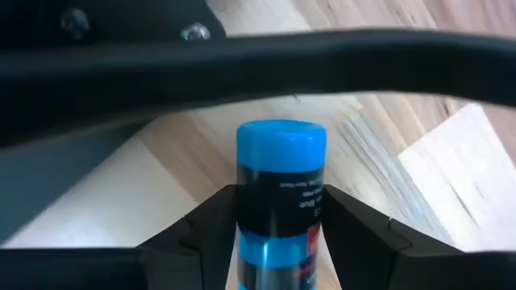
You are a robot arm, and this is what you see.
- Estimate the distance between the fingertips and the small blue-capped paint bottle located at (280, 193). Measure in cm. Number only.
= 2.3
